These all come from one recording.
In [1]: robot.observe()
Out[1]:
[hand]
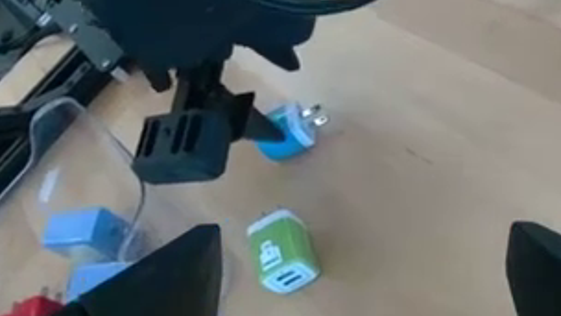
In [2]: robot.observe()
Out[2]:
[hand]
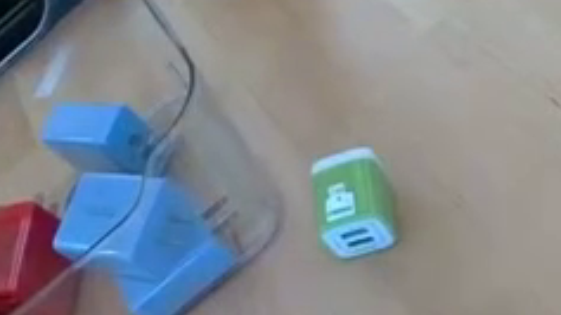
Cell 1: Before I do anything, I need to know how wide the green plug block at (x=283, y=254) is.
36 mm

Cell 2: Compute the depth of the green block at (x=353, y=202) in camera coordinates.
348 mm

